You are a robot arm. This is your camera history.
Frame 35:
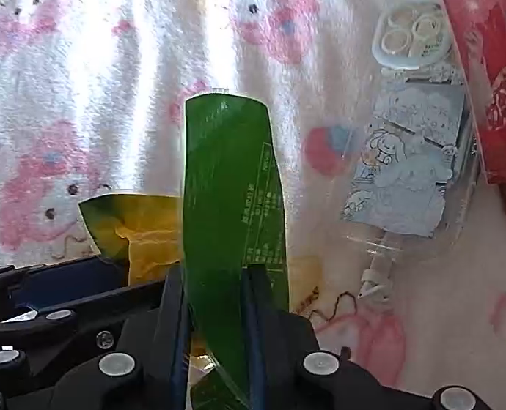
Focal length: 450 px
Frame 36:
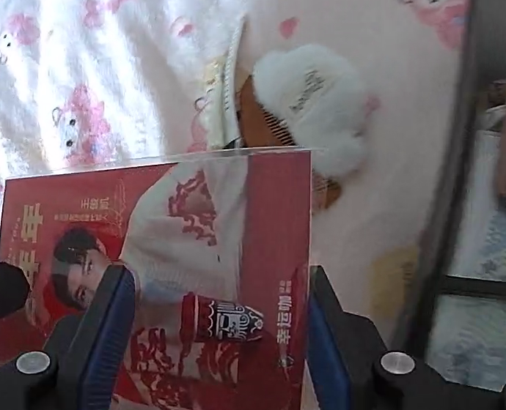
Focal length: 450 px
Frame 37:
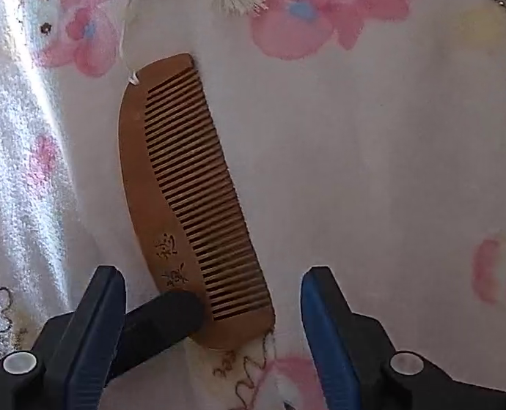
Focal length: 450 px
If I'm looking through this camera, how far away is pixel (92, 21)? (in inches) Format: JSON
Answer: {"estimate_in": 7.8}
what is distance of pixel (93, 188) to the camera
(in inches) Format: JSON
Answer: {"estimate_in": 7.9}
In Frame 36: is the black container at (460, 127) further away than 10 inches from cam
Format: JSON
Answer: {"estimate": false}
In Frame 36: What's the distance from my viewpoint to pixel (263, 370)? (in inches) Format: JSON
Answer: {"estimate_in": 4.1}
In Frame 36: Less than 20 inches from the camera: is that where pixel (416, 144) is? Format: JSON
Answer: {"estimate": true}
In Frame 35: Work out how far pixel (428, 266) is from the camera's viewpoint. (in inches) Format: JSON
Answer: {"estimate_in": 8.2}
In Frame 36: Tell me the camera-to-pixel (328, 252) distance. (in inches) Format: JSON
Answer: {"estimate_in": 10.6}
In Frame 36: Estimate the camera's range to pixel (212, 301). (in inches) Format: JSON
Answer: {"estimate_in": 4.4}
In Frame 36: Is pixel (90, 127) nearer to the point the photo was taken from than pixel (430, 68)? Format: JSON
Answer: {"estimate": false}
